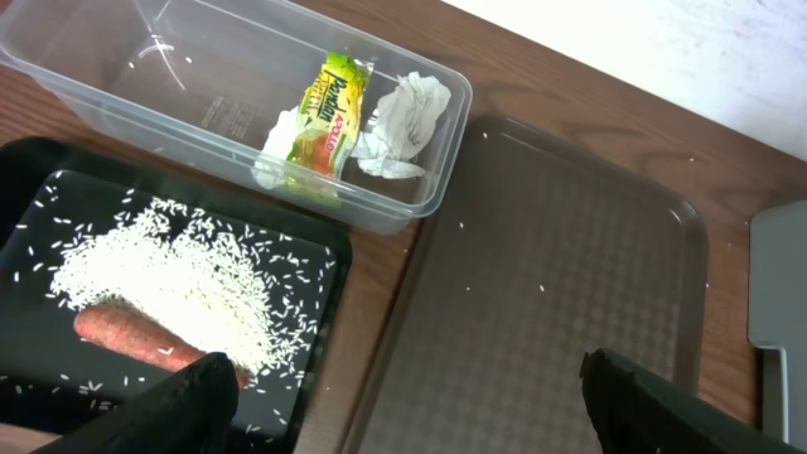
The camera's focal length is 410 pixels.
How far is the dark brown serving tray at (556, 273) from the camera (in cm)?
40.5
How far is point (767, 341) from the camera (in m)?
0.415
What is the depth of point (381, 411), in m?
0.337
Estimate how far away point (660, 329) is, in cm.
41.2
